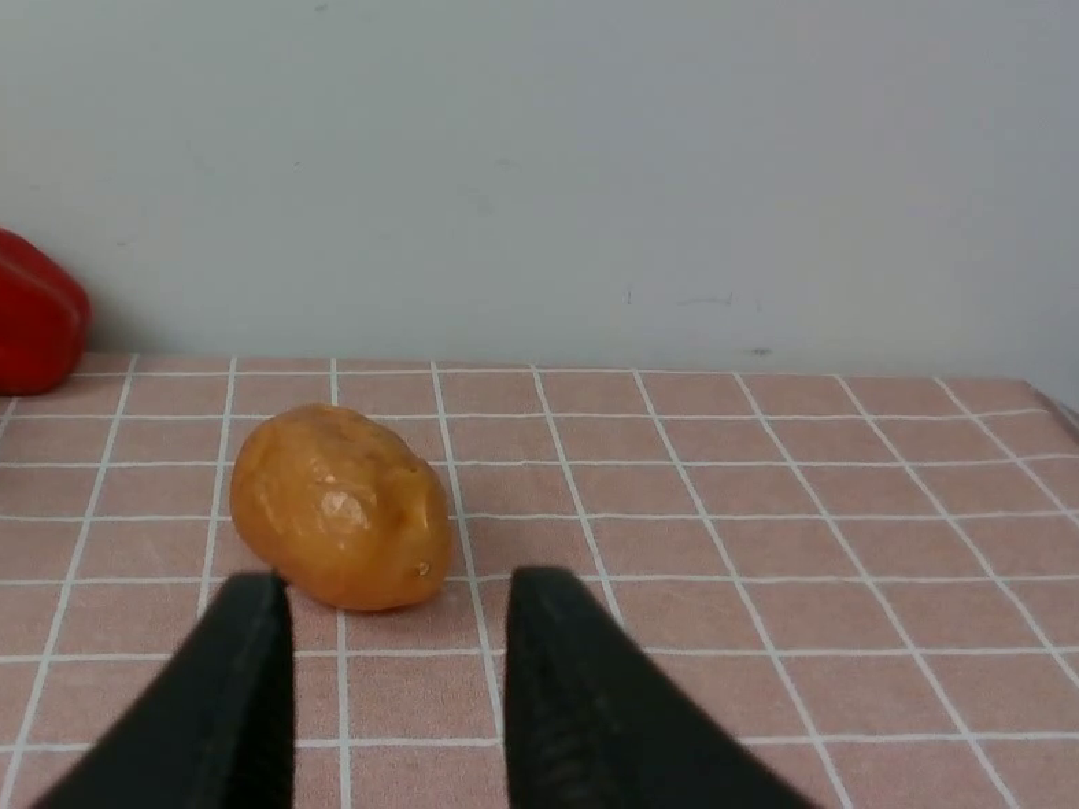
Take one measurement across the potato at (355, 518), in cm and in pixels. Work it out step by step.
Actual size ≈ 8.3 cm
Opposite edges: (250, 432), (440, 588)
Size in the image = √((440 - 250)² + (588 - 432)²) = 246 px
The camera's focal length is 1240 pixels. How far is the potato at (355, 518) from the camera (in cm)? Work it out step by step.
Distance from the camera = focal length · actual size / size in the image = 1240 · 8.3 / 246 = 41.8 cm
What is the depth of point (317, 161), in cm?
54.6
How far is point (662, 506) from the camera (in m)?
0.456
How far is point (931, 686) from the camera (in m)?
0.367
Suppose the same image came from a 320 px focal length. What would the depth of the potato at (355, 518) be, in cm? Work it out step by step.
Distance from the camera = focal length · actual size / size in the image = 320 · 8.3 / 246 = 10.8 cm
